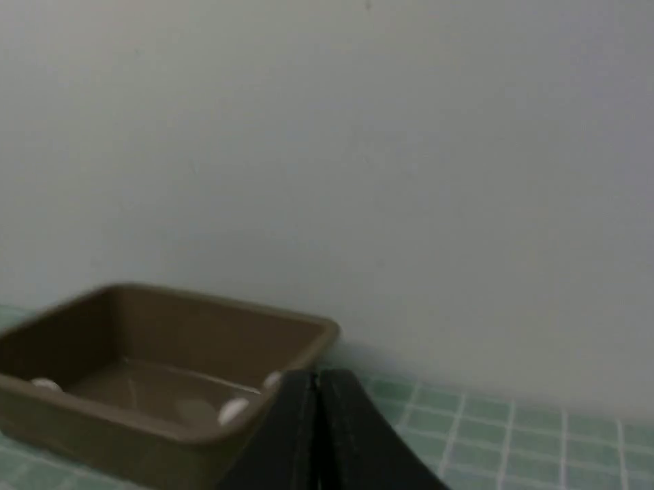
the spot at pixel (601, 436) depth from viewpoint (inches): 21.3
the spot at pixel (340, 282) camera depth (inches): 25.9
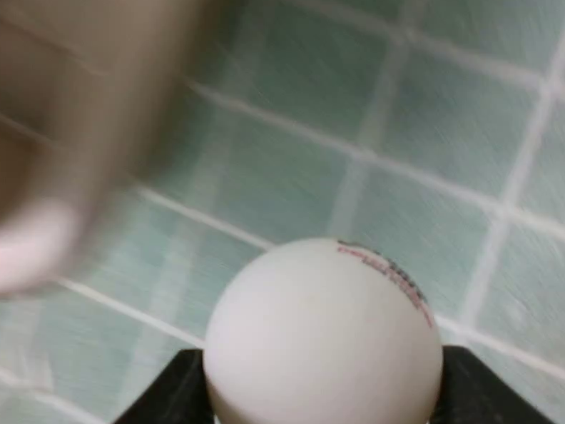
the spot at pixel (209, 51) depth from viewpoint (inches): 9.1
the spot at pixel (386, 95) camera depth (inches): 8.6
